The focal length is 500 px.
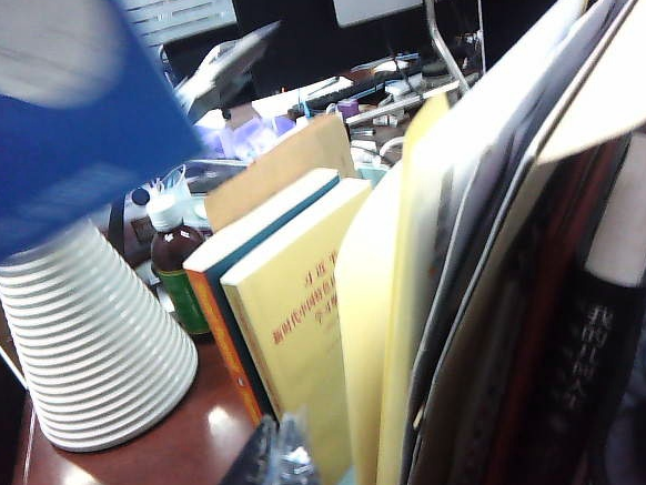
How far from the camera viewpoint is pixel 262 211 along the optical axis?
34.1cm

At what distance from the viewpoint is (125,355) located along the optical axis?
1.564 feet

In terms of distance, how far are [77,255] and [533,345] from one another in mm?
382

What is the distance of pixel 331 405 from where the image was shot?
375 millimetres

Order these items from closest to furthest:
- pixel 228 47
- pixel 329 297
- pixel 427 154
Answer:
pixel 427 154 → pixel 329 297 → pixel 228 47

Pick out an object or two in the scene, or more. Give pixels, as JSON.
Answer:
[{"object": "blue book", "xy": [60, 157]}]

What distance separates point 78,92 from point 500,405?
0.249 metres

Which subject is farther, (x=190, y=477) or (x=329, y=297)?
(x=190, y=477)

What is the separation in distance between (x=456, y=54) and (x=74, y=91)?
997mm

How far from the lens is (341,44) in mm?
1020

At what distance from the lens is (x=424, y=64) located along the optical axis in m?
1.080

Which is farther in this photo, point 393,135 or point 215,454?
point 393,135

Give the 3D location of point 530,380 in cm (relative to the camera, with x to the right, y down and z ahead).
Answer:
(9.5, 6.3, 23.5)

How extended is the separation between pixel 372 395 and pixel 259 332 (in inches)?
4.15

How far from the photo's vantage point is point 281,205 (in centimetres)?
34.1

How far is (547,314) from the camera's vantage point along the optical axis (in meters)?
0.214

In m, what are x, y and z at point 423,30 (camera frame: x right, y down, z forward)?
(0.201, -0.425, 1.009)

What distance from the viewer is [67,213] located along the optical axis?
0.219 m
